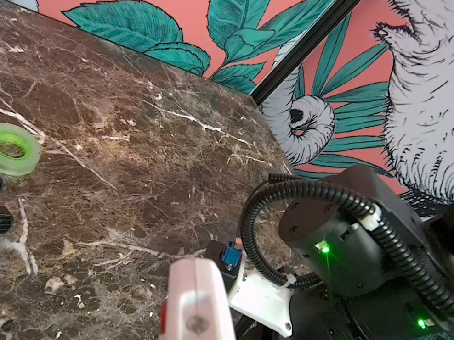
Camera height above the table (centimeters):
26.9
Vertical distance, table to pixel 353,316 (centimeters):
16.1
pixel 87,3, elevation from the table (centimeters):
1.9
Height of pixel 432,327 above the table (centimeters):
20.2
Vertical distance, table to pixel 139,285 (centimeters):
0.0
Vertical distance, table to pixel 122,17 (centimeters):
2.2
